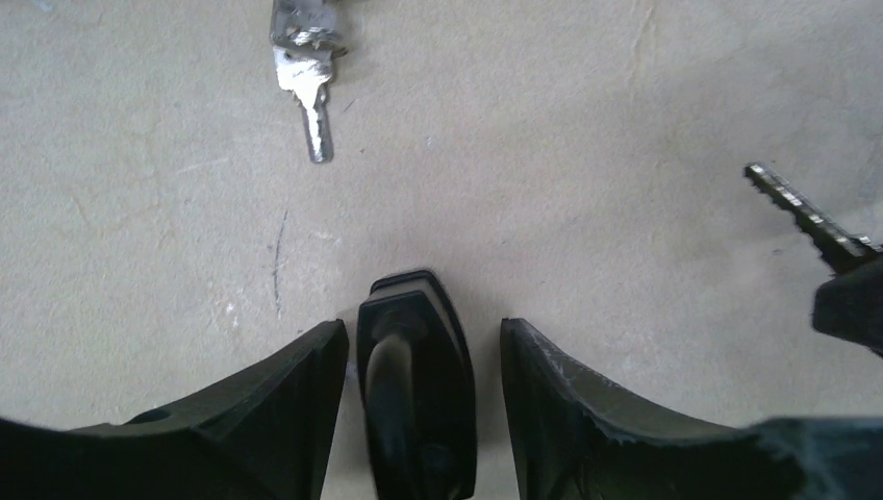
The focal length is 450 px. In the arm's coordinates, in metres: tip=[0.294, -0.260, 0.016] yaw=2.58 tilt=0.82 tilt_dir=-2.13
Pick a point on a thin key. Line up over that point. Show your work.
Thin key: pixel (848, 250)
Spot straight below the gripper: (424, 329)
Gap right in the picture: about 0.104 m
Gap up in the picture: about 0.026 m
Picture right, in the arm's axes = (cos(yaw), sin(yaw)) = (cos(2.58), sin(2.58)) = (-0.846, 0.533)
Picture up, in the arm's axes = (-sin(yaw), cos(yaw)) = (-0.533, -0.846)
Move = gap right * picture right + gap up * picture up = 0.104 * (-0.846, 0.533) + 0.026 * (-0.533, -0.846) = (-0.102, 0.033) m
Target = tip + move = (0.294, -0.260) + (-0.102, 0.033) = (0.192, -0.227) m
Distance to move = sqrt((-0.102)^2 + 0.033^2) = 0.107 m
Lined up already (within 0.02 m)? 0.107 >= 0.02, so no
